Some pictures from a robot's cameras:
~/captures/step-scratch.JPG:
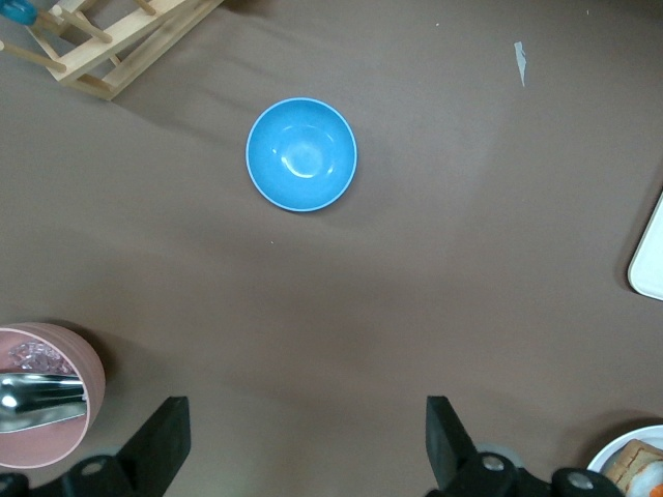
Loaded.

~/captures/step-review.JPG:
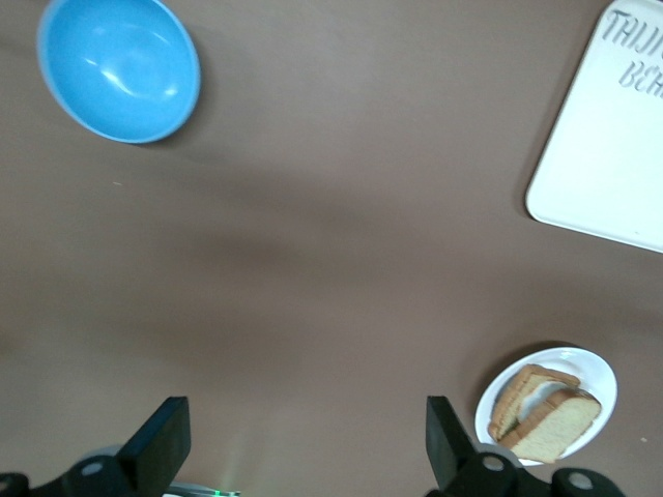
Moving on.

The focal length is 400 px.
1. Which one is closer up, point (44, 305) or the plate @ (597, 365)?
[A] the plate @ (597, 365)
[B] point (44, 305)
[B]
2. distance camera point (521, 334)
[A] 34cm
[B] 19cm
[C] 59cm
[C]
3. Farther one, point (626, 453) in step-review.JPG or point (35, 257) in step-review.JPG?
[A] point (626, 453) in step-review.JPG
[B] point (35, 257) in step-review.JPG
[A]
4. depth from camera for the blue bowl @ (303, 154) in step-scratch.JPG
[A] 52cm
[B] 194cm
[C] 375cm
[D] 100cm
[A]
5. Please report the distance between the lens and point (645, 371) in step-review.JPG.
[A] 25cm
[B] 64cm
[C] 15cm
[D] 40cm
[B]
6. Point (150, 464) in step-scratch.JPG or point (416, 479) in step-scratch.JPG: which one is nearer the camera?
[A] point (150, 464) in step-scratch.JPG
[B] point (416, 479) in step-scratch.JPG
[A]
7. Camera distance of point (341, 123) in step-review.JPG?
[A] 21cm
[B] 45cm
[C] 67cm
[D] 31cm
[B]
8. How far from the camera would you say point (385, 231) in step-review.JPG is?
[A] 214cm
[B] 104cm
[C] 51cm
[C]
